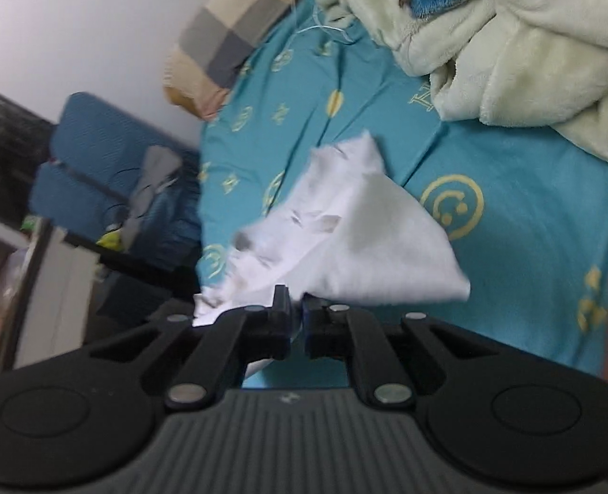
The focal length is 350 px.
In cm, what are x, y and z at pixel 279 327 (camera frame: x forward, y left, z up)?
(10.1, 0.7, -2.4)

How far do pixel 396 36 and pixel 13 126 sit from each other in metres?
1.765

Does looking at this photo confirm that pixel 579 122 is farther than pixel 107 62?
No

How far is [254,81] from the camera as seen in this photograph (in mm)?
855

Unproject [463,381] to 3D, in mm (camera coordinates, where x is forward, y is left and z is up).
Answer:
(60, -31, -27)

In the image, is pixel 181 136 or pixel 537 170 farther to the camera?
pixel 181 136

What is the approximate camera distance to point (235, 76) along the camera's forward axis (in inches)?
36.84

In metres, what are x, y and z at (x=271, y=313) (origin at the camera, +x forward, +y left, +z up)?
(0.108, 0.010, -0.021)

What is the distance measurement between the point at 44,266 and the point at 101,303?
68.8cm

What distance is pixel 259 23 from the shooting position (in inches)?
34.46

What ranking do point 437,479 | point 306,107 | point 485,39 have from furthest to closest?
1. point 306,107
2. point 485,39
3. point 437,479

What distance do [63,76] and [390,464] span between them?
1.594 meters

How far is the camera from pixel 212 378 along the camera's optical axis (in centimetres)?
6.4

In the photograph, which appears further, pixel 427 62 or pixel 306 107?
pixel 306 107

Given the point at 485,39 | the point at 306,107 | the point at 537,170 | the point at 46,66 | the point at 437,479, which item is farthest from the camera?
the point at 46,66

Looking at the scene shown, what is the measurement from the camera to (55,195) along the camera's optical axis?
1.323 m

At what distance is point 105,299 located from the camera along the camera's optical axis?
1.318 meters

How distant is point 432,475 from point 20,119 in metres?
1.872

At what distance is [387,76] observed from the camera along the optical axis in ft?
1.604

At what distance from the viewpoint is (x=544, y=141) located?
28.0cm

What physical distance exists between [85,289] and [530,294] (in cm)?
95.6

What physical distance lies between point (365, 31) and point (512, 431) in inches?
28.20

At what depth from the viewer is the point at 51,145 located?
4.012ft
